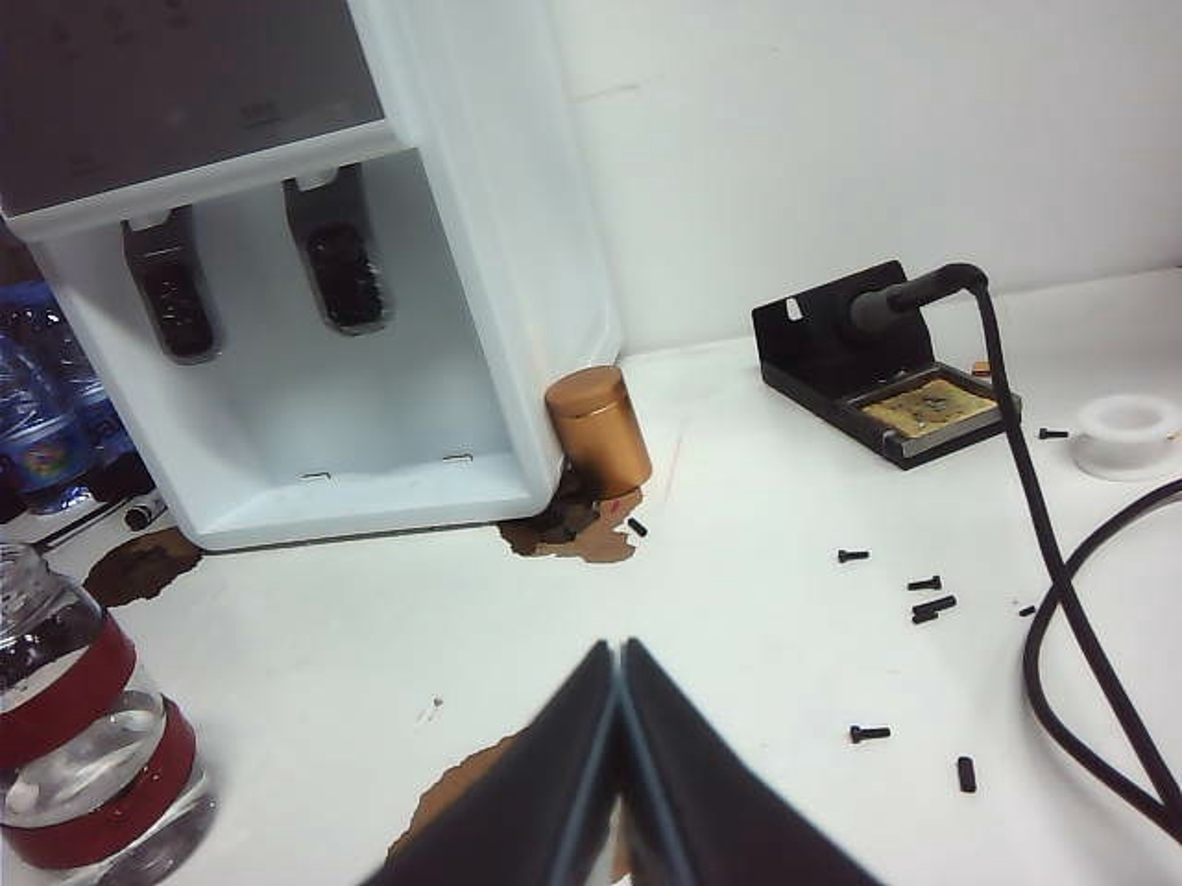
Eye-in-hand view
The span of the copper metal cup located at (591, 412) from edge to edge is 1.8 inches.
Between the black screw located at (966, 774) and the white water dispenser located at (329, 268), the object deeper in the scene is the white water dispenser.
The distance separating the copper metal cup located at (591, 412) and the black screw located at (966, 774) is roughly 10.2 inches.
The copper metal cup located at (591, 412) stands 2.6 inches high.
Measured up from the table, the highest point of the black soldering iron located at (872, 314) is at 4.4 inches.
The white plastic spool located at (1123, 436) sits 15.6 inches from the camera.
